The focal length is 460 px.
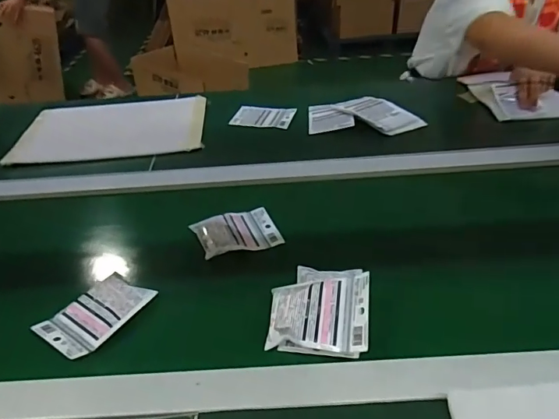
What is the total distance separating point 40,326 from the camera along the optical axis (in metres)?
0.586

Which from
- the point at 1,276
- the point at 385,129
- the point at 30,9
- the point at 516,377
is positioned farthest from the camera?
the point at 30,9

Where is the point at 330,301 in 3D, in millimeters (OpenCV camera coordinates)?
(63, 113, 567)

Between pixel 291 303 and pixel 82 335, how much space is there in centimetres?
26.5

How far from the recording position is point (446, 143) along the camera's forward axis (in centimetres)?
130.3

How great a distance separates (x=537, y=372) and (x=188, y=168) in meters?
0.660

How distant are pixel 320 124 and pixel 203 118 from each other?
266 millimetres

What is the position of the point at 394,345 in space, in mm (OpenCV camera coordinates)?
(206, 243, 823)

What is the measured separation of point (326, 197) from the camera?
0.884 m

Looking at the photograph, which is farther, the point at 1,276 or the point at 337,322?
the point at 1,276

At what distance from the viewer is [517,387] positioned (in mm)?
485

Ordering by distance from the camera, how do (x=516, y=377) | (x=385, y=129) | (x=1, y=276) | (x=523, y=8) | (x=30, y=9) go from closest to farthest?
(x=516, y=377)
(x=1, y=276)
(x=385, y=129)
(x=523, y=8)
(x=30, y=9)

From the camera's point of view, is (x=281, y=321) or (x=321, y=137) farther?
(x=321, y=137)

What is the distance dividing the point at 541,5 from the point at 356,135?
2.011 feet

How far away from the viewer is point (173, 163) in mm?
909

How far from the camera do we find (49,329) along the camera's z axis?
23.00 inches

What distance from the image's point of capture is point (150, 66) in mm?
2494

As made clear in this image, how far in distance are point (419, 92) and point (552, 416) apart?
1088 mm

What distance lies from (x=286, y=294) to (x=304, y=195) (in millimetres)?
332

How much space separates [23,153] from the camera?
0.939 meters

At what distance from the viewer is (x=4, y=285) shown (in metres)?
0.808

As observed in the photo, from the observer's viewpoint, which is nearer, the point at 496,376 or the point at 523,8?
the point at 496,376

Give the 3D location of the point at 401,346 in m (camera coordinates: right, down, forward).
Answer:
(0.217, 0.244, 0.817)
